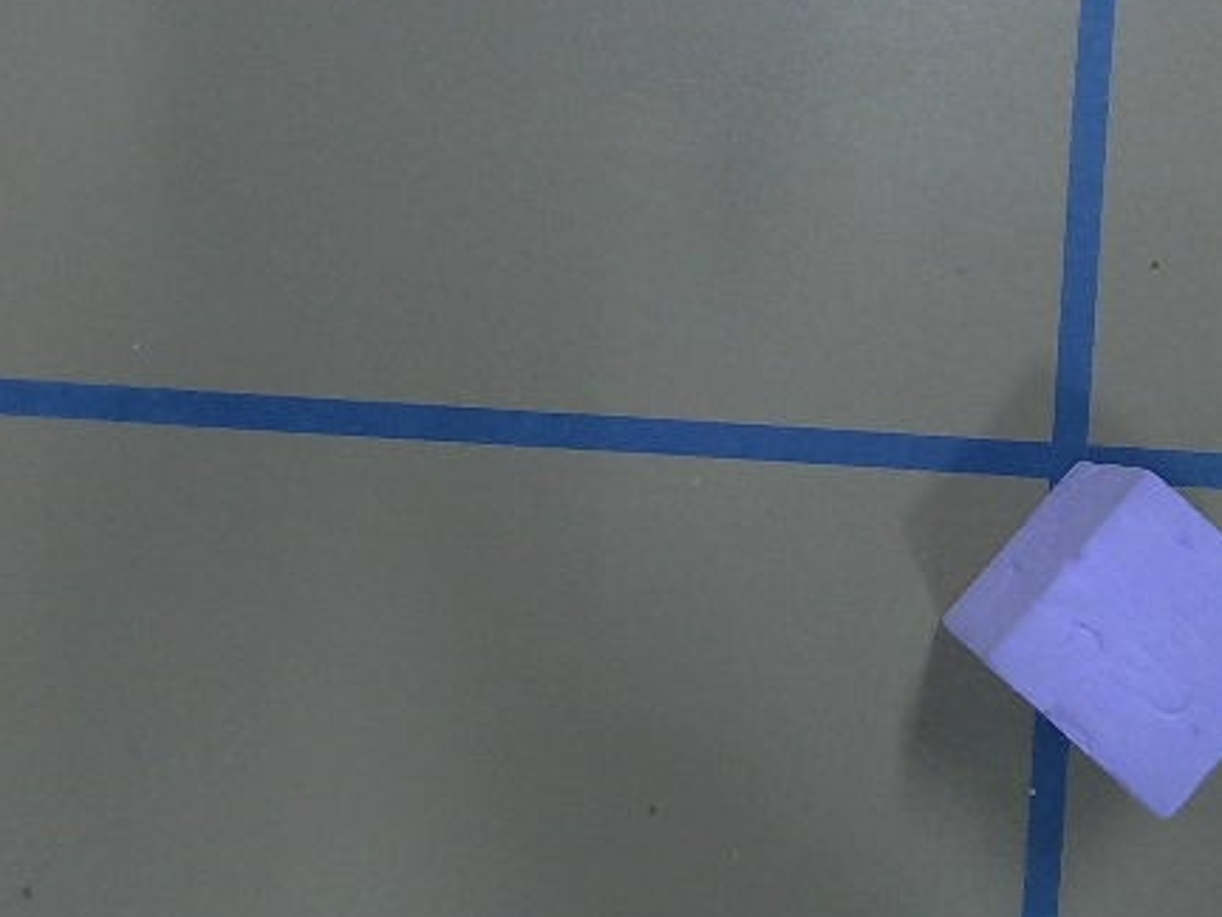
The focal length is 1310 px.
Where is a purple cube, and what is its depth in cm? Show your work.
Pixel: (1118, 615)
Opposite edges: (1052, 720), (1221, 532)
Span in the image = √((1221 - 1052)² + (720 - 532)²) = 253 px
Actual span ≈ 6.0 cm
Distance from the camera = focal length · actual span / span in the image = 1310 · 6.0 / 253 = 31.1 cm
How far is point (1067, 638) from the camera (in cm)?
30.7
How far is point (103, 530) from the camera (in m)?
0.362
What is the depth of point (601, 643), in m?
0.364
